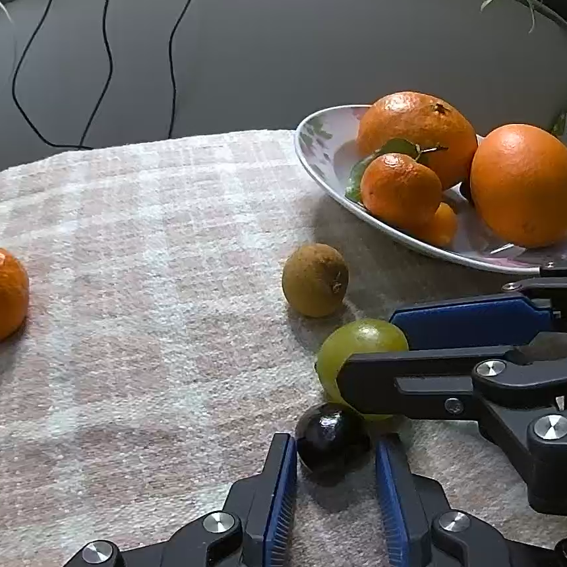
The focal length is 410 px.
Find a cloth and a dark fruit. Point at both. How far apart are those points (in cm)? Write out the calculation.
Cloth: pixel (137, 395), depth ≈ 13.2 cm
Dark fruit: pixel (331, 434), depth ≈ 12.0 cm
Difference across the image ≈ 7.0 cm
Depth difference = 13.2 − 12.0 = 1.2 cm
Straight-line distance = √(difference across the image² + depth difference²) = √(7.0² + 1.2²) = 7.1 cm
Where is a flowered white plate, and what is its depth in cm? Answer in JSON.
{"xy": [324, 139], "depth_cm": 22.4}
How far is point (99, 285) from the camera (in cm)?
15.8
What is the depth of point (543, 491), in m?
0.063
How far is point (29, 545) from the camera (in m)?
0.088
